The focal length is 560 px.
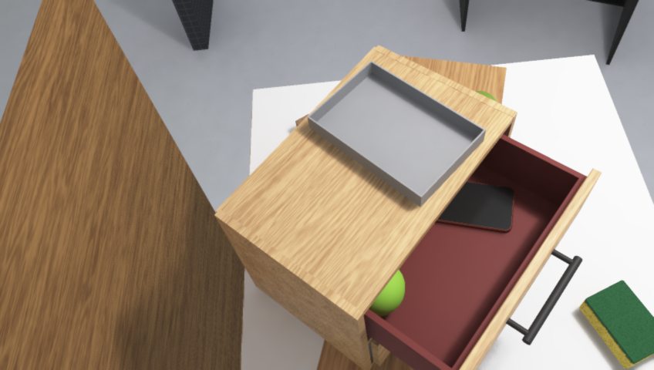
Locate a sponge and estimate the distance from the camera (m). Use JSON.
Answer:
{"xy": [621, 323], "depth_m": 0.799}

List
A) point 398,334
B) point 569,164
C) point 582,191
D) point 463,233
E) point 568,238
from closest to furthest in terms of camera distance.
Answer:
point 398,334, point 582,191, point 463,233, point 568,238, point 569,164

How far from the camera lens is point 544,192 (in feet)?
2.612

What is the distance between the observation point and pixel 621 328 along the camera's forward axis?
0.795 meters

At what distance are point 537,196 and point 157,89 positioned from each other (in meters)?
1.965

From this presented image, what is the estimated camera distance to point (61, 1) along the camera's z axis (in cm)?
85.9

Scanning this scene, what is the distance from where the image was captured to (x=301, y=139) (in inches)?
30.18

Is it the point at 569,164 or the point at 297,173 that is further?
the point at 569,164

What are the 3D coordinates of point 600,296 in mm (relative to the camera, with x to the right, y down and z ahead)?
(401, 163, 822)

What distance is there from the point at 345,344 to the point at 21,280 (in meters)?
0.429

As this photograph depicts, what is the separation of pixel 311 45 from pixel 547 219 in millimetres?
1839

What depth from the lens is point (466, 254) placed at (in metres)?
0.776

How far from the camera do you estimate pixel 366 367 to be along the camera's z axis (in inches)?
31.89

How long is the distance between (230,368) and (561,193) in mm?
1165

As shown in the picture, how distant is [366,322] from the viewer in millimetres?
687

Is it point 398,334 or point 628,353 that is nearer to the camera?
point 398,334

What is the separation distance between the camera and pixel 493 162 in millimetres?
823

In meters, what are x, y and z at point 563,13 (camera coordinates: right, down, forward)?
(1.012, -0.735, 2.400)

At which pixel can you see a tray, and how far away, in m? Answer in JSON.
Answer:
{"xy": [396, 132], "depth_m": 0.752}
